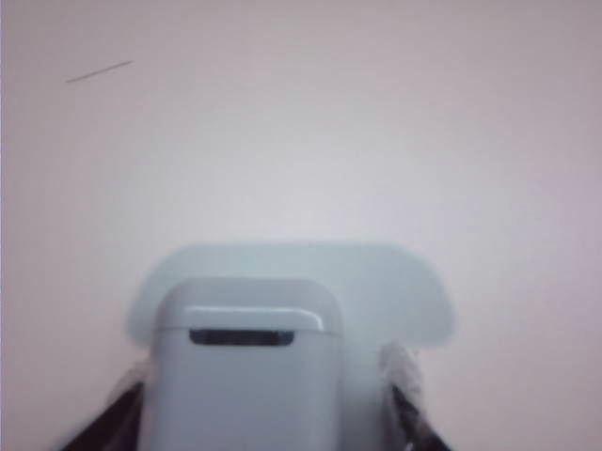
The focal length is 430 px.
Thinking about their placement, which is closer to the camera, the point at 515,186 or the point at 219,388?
the point at 219,388

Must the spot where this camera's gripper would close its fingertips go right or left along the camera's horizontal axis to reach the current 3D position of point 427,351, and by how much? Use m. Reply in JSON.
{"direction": "right", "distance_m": 0.041}

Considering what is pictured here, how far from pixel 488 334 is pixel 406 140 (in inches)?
2.49

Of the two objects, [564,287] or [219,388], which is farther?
[564,287]

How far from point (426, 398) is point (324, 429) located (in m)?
0.032

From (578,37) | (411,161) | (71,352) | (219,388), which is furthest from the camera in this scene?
(578,37)

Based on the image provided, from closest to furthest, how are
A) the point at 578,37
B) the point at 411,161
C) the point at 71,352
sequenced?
1. the point at 71,352
2. the point at 411,161
3. the point at 578,37

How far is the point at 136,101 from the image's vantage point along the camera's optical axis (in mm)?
143

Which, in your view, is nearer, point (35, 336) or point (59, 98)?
point (35, 336)

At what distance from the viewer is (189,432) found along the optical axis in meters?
0.086

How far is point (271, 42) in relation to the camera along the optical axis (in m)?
0.154

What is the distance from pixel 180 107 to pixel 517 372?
12.7 cm

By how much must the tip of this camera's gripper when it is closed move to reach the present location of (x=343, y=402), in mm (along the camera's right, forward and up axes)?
(18, 12, -8)

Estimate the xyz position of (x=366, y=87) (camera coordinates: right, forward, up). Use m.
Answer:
(0.020, 0.146, 0.046)

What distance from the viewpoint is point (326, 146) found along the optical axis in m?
0.137

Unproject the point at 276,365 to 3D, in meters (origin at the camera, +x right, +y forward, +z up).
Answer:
(-0.006, 0.091, -0.030)

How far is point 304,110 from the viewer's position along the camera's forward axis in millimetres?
142

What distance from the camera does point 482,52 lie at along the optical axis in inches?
5.99

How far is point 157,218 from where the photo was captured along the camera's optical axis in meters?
0.127

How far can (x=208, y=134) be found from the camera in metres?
0.138

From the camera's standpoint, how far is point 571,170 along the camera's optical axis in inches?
5.25

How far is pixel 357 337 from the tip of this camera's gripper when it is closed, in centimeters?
3.0

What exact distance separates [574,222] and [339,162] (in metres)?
0.072

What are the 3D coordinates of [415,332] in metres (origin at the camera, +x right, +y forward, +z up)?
(0.029, 0.114, -0.029)

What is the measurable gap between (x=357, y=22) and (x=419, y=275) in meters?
0.097

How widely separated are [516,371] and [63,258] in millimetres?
127
